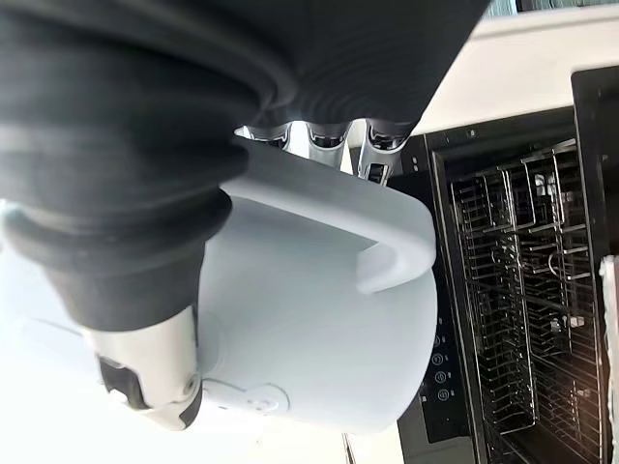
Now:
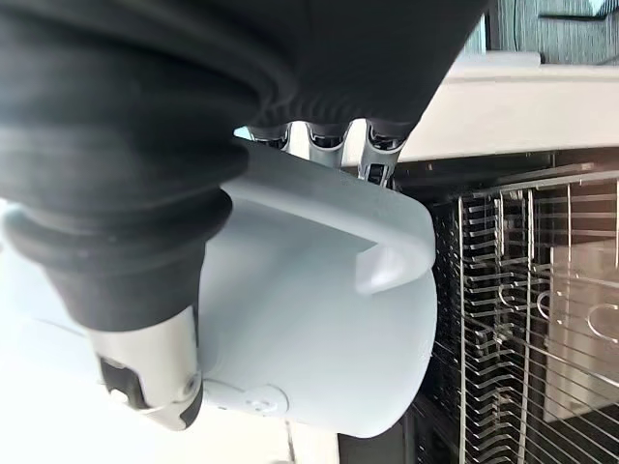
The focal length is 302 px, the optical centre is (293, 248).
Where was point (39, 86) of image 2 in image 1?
on the gripper
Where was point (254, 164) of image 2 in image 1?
on the gripper
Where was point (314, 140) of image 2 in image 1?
on the gripper
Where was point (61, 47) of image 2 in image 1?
on the gripper
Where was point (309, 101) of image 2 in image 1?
on the gripper
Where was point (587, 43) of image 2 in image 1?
out of view
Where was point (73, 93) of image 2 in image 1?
on the gripper
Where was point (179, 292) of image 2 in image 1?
on the gripper
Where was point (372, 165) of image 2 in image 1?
on the gripper
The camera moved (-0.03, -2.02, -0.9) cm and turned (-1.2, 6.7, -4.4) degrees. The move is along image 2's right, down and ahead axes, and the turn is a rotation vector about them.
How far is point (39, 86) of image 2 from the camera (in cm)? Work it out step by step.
Match in image 1: it moves with the camera, so can't triangulate
Estimated depth ~ 3.8 cm
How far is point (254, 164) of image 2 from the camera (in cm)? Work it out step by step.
Match in image 1: it moves with the camera, so can't triangulate
Estimated depth ~ 7.1 cm
